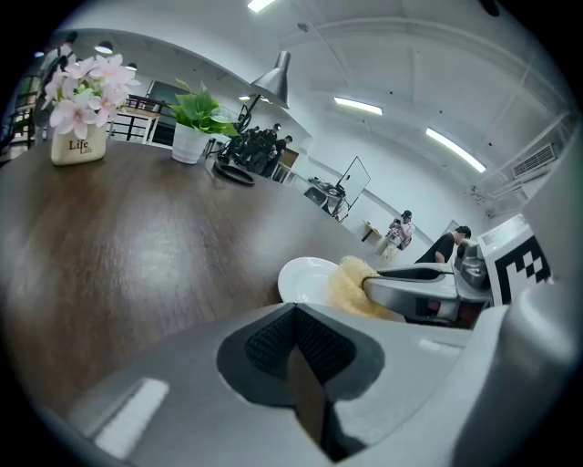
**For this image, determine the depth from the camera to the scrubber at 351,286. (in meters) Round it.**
Somewhere near 0.14 m.

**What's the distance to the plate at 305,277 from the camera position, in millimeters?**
The camera is 183 mm from the plate at 305,277.

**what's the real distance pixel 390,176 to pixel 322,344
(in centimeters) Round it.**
Somewhere around 404 cm.

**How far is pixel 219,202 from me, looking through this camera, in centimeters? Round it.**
Pixel 219,202 sits about 23 cm away.

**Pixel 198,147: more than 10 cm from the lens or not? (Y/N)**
Y

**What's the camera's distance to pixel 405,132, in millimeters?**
The camera is 2226 mm from pixel 405,132.

